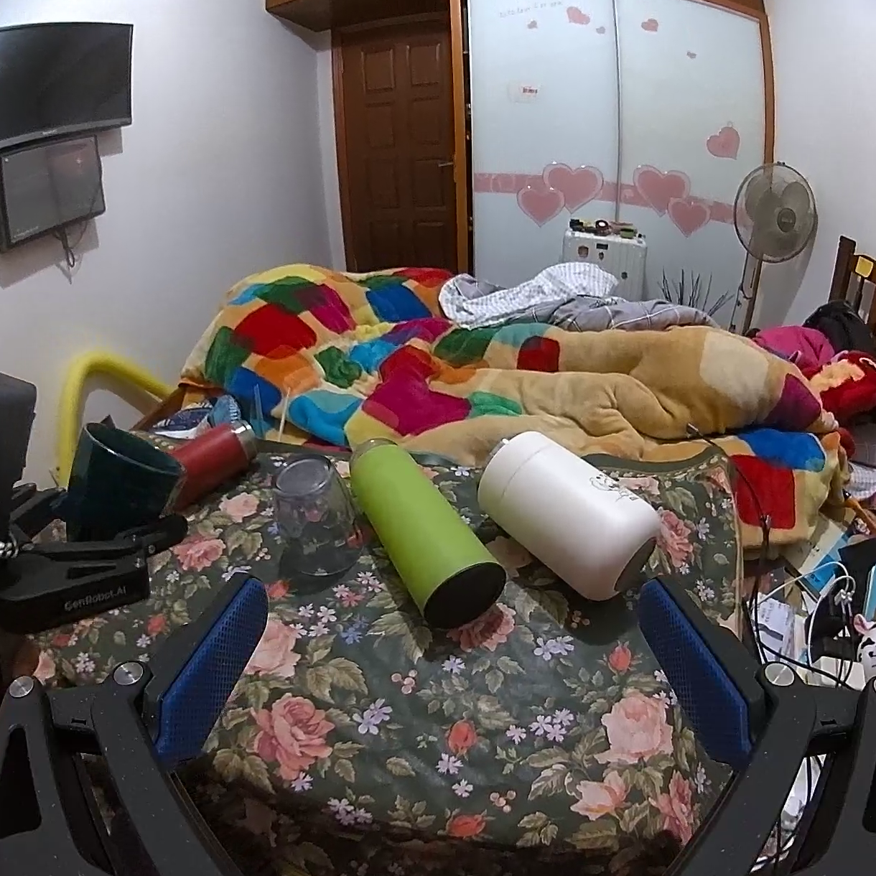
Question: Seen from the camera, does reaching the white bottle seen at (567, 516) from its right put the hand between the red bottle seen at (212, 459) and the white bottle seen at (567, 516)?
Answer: no

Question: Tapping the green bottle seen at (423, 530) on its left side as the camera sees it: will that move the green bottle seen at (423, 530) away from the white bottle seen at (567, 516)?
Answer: no

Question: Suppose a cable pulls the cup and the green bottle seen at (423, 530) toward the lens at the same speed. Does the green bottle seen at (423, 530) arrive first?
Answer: no

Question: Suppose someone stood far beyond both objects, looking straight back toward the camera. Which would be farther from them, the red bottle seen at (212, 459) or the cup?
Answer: the cup

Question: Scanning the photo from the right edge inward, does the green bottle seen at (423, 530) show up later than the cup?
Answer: no

